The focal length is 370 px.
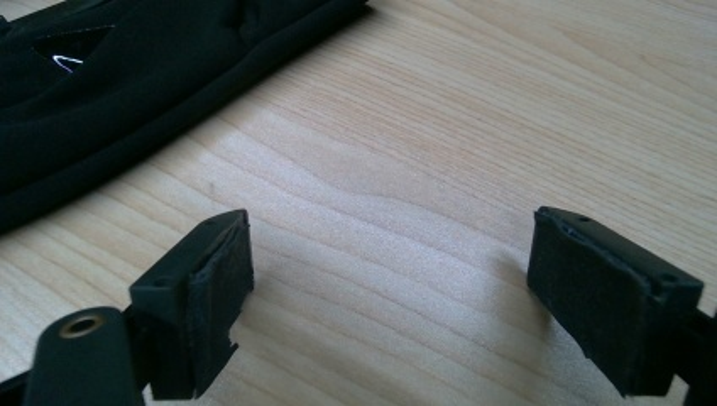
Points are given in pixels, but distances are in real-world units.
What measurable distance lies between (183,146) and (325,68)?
62mm

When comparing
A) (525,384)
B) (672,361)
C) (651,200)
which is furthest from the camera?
(651,200)

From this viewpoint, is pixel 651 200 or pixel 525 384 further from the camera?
pixel 651 200

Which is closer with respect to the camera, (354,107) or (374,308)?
(374,308)

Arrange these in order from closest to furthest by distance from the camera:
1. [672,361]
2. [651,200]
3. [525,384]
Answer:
[672,361] → [525,384] → [651,200]

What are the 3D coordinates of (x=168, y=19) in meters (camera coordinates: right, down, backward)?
(-0.070, -0.068, -0.136)

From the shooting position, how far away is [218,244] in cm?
7.1

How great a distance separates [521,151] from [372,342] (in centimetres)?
8.3

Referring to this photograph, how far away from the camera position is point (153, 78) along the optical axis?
4.95 inches

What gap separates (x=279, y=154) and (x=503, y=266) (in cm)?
8.0

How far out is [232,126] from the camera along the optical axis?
13.2cm

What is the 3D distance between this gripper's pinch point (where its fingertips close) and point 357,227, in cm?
0.9

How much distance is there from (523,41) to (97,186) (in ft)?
0.567

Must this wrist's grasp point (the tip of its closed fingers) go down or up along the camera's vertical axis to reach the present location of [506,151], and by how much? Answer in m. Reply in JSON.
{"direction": "up", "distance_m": 0.024}

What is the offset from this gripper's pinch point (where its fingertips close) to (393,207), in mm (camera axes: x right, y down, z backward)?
(2, -5, -4)

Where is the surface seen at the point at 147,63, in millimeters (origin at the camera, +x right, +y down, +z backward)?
(-74, -49, -129)

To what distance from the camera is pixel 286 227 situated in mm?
113

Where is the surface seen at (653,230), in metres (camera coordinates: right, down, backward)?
(0.092, 0.009, -0.113)

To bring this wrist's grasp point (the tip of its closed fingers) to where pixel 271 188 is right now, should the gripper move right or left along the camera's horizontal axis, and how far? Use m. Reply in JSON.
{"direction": "left", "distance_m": 0.037}

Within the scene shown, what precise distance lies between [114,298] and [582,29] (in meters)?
0.204

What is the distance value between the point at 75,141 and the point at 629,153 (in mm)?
185

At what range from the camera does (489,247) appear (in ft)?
0.361

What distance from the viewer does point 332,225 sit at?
114 mm

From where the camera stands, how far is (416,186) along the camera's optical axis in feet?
0.396

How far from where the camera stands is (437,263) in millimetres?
108

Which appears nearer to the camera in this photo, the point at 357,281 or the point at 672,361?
the point at 672,361

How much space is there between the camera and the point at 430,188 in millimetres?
120
